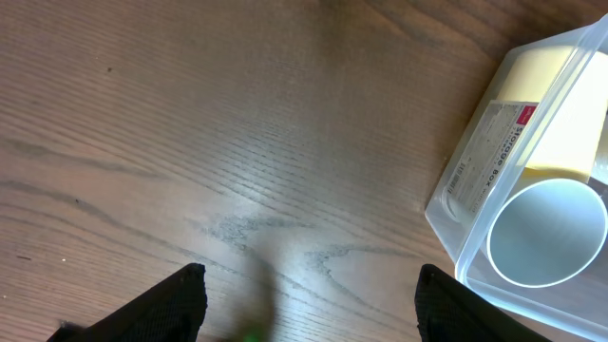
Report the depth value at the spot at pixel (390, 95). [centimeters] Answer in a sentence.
The z-distance from the camera to the spot at pixel (390, 95) is 25.9 cm.

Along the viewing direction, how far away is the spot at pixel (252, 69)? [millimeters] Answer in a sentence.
The distance from the camera to the spot at pixel (252, 69) is 255 mm.

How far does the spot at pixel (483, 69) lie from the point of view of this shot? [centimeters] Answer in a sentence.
The spot at pixel (483, 69) appears at a camera distance of 25.3 cm.

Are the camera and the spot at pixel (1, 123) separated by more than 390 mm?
No.

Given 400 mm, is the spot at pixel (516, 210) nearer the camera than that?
Yes.

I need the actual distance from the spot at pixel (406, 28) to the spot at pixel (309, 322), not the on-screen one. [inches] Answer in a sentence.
The straight-line distance between the spot at pixel (406, 28) and the spot at pixel (309, 322) is 11.6 in.

